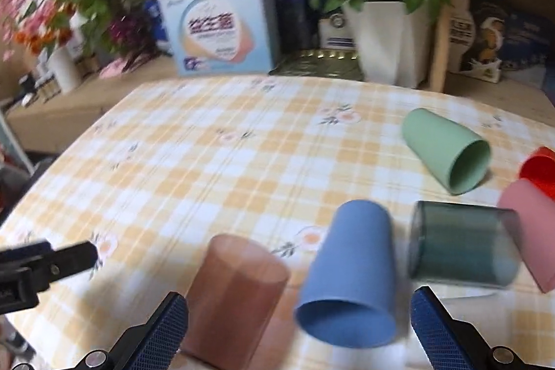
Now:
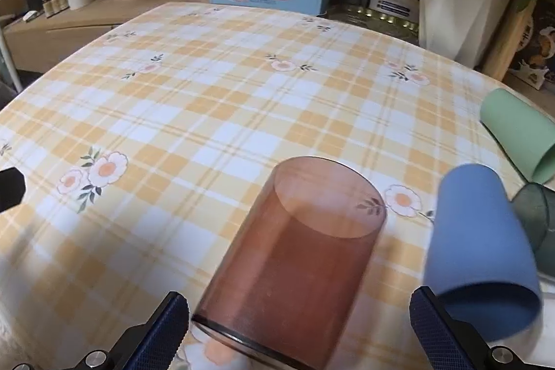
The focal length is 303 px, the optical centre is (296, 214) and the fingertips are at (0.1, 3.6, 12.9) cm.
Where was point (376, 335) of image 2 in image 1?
[284, 346]
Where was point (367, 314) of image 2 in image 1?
[278, 332]
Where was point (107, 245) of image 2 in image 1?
[109, 300]
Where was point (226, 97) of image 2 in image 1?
[184, 176]
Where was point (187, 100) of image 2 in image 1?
[156, 184]
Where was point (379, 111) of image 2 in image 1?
[303, 163]
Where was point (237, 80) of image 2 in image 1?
[192, 160]
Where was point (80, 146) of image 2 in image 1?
[85, 230]
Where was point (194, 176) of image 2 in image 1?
[161, 245]
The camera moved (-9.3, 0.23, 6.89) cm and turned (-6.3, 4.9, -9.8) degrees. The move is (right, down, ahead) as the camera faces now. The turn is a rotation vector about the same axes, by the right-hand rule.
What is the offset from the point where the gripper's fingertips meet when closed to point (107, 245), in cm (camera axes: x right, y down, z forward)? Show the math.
In image 1: (109, 300)
Lens distortion: too large to triangulate
Depth: about 17.7 cm
Right of the camera: about -12.9 cm
Down from the camera: about 2.1 cm
Offset = (right, down, depth) - fingertips = (-12.9, 2.1, 17.7) - (0.1, 3.6, 12.9) = (-13.0, -1.5, 4.8) cm
Between the fingers? no
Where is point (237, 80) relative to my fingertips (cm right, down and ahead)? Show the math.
In image 1: (192, 160)
Lens distortion: noticeable, but triangulation still works here
With the camera's turn undone = (192, 160) rotated by (6.3, -4.9, 9.8) degrees = (173, 102)
Disparity in x = 173 - 237 = -64 px
Pixels from centre = 173 - 296 = -123 px
Depth = (focal length * move right - pixels from centre * move ahead) / disparity = (303 * (-9.3) - (-123) * 6.89) / (-64) = (-2817.9 - (-847.47)) / (-64) = -1970.43 / (-64) = 30.8 cm
Right of the camera: about -6.6 cm
Down from the camera: about -14.8 cm
Offset = (right, down, depth) - fingertips = (-6.6, -14.8, 30.8) - (0.1, 3.6, 12.9) = (-6.7, -18.4, 17.9) cm
Between the fingers? no
